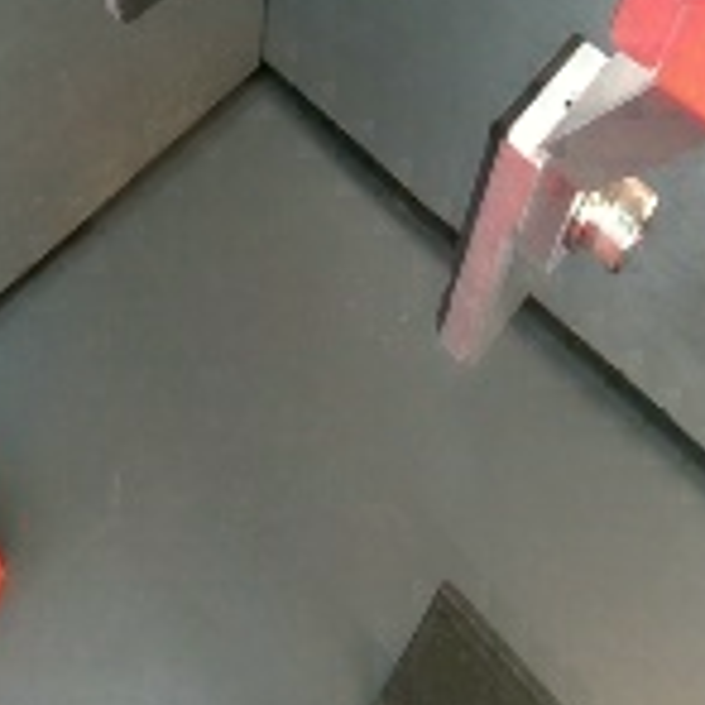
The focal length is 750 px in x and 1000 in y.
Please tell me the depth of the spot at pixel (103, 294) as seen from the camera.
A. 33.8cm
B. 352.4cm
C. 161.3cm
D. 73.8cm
A.
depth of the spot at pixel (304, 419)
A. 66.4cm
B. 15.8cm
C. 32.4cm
C.
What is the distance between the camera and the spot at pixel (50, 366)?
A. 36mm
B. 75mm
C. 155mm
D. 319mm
D.
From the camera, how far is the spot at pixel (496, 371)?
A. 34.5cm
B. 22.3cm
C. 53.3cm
A.
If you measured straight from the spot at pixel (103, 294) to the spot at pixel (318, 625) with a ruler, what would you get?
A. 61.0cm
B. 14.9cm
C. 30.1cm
B.
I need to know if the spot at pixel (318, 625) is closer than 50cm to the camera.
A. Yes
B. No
A.
